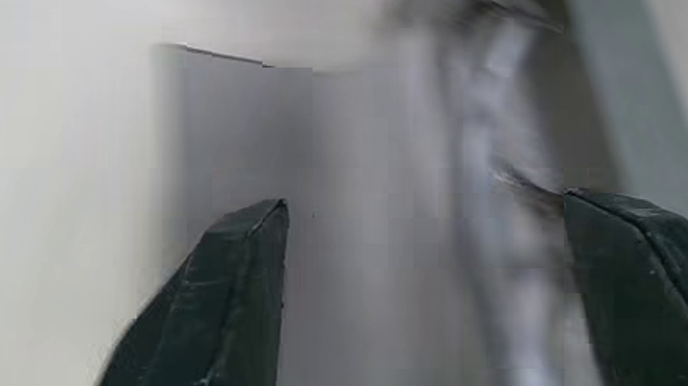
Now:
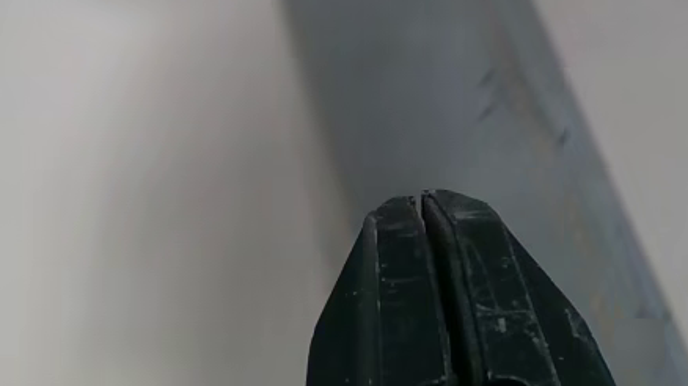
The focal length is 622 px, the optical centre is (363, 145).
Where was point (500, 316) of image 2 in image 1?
on the gripper
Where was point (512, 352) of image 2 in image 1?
on the gripper
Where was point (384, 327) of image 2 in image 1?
on the gripper
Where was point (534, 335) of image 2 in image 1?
on the gripper
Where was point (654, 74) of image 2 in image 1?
out of view
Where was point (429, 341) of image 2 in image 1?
on the gripper
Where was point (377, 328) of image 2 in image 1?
on the gripper
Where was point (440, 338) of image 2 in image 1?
on the gripper
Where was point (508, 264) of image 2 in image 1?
on the gripper
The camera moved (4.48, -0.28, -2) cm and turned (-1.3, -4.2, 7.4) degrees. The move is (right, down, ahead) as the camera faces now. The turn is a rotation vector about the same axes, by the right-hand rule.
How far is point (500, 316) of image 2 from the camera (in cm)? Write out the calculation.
In image 1: it moves with the camera, so can't triangulate
Estimated depth: about 6.6 cm
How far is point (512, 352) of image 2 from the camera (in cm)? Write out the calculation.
In image 1: it moves with the camera, so can't triangulate
Estimated depth: about 6.2 cm
